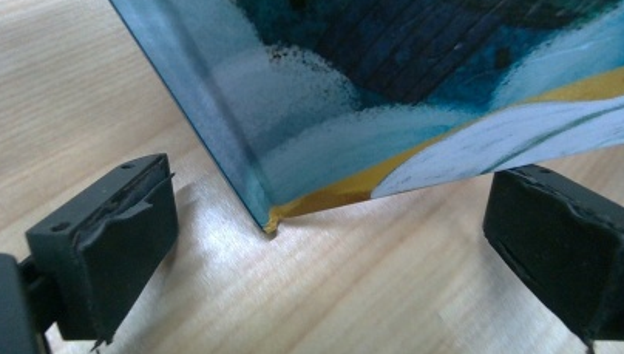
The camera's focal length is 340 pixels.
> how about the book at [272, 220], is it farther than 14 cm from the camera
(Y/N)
N
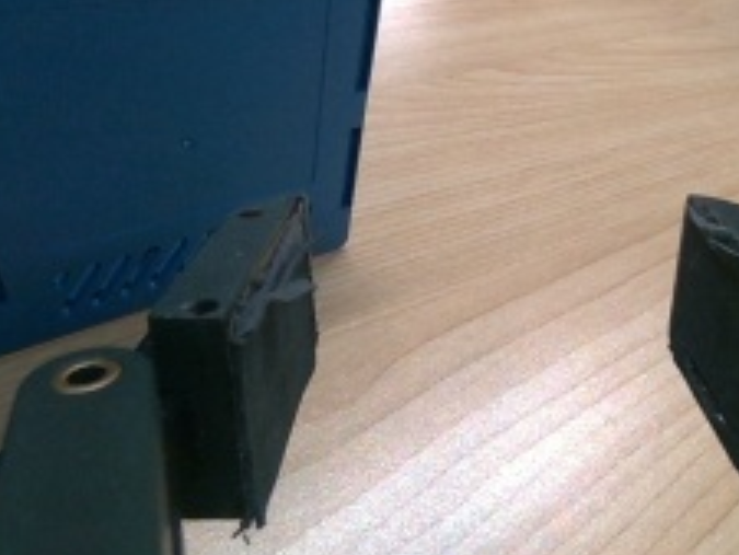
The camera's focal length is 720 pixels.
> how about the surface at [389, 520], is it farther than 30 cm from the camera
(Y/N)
N
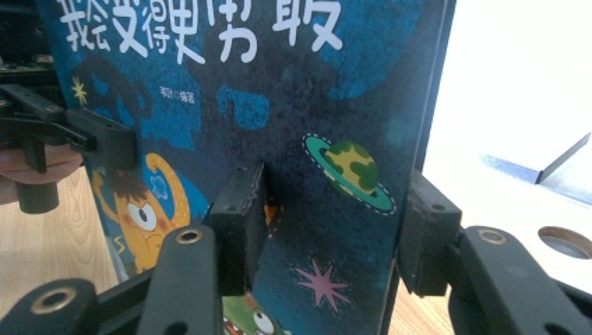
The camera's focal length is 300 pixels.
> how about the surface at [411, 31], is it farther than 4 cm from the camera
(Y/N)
Y
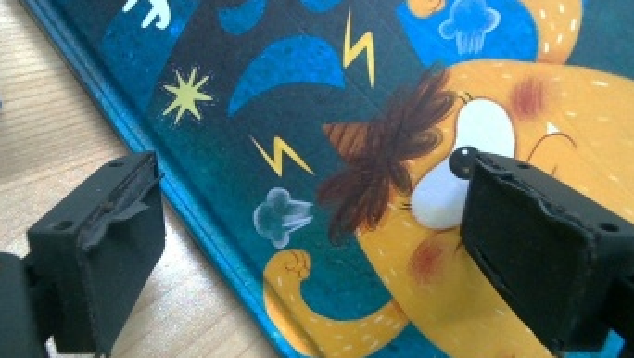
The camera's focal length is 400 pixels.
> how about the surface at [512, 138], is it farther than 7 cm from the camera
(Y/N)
Y
